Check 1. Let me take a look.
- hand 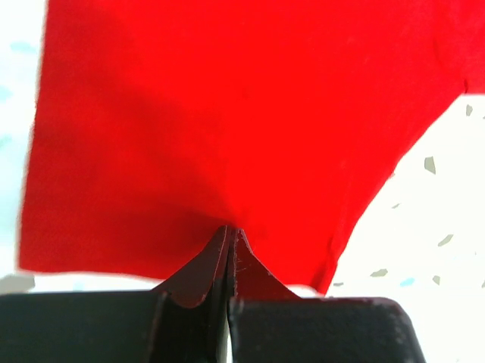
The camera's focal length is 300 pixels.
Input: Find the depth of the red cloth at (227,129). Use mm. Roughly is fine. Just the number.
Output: 134
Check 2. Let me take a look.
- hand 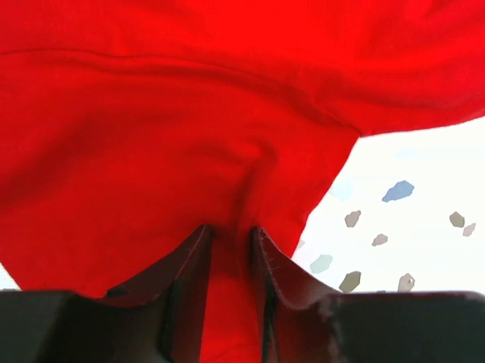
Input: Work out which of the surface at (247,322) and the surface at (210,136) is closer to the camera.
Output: surface at (210,136)
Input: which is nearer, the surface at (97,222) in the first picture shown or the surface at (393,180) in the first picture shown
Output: surface at (97,222) in the first picture shown
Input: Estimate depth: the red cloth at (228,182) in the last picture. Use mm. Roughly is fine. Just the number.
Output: 140
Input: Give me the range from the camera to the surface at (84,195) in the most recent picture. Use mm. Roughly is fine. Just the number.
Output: 132
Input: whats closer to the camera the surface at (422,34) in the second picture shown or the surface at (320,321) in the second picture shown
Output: surface at (320,321) in the second picture shown
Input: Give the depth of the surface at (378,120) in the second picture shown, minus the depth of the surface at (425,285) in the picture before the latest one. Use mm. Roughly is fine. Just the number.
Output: -81
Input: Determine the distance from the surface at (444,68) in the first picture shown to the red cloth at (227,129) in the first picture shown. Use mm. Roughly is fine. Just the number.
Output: 120
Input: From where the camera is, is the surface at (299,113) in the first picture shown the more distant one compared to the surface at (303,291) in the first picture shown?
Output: nope
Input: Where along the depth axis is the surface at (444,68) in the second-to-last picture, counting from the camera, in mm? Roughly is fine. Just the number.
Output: 153
